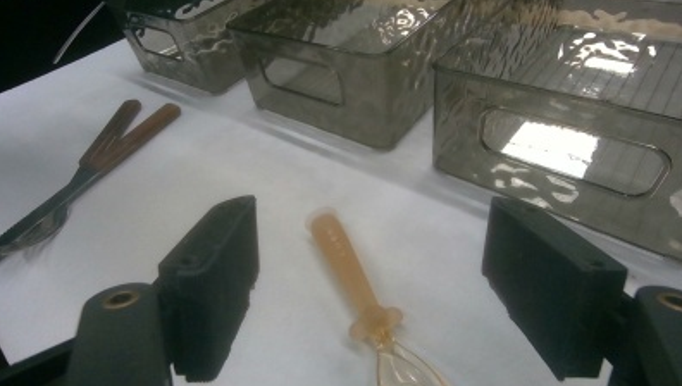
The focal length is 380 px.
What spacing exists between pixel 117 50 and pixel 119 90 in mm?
129

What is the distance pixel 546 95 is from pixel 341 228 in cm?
12.5

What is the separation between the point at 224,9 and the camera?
0.348 metres

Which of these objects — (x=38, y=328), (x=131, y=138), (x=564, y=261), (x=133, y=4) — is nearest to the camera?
(x=564, y=261)

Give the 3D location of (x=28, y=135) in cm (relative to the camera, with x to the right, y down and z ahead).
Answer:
(-31.8, -5.9, 37.5)

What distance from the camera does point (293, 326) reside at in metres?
0.194

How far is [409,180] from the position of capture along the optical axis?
25.9 centimetres

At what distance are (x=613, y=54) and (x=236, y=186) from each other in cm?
34.6

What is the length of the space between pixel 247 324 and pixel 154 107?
0.919 feet

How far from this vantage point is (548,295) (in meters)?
0.076

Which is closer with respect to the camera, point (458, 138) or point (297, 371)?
point (297, 371)

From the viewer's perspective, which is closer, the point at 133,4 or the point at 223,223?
the point at 223,223

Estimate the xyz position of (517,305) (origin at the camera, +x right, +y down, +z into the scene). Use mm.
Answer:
(41, 26, 87)

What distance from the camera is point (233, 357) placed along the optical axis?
0.186 meters

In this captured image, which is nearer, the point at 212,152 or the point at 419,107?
the point at 419,107

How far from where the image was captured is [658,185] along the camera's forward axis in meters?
0.170

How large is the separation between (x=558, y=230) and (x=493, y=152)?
5.79 inches

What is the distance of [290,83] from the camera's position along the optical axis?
307mm

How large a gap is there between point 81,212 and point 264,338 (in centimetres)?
19.0

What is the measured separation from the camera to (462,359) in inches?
6.77

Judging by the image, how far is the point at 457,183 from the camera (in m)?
0.251

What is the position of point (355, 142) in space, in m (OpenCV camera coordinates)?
(0.011, -0.040, 0.293)

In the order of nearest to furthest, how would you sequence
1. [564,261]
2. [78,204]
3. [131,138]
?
1. [564,261]
2. [78,204]
3. [131,138]
